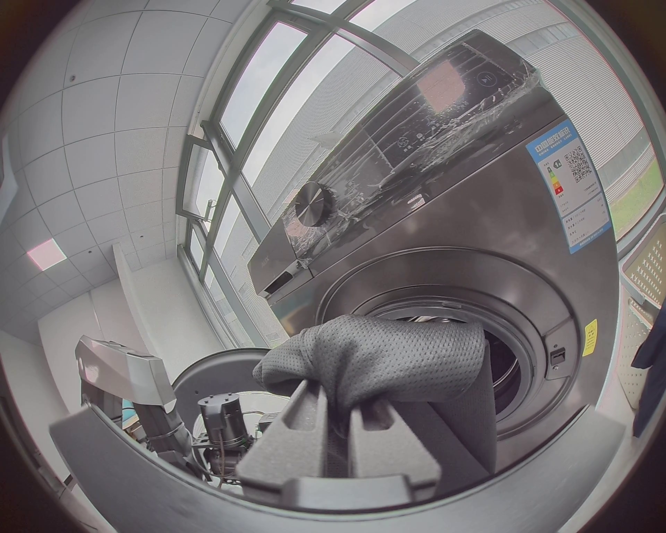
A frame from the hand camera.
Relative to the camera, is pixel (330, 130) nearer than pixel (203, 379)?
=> No.
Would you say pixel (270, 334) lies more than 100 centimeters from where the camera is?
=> Yes.
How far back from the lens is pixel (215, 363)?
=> Looks like 27.8 centimeters.
